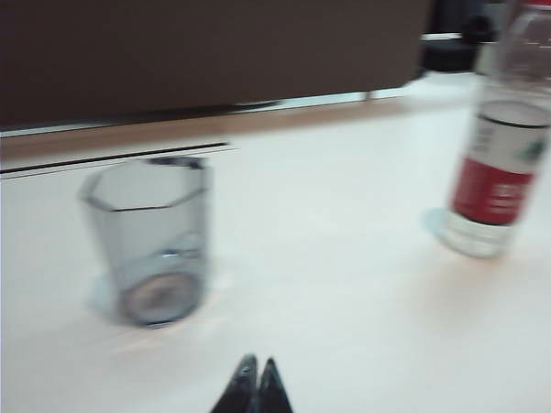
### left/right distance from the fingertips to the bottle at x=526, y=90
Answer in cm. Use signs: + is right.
17.4

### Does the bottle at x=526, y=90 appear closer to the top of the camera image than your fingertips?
yes

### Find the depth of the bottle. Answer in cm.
31.1

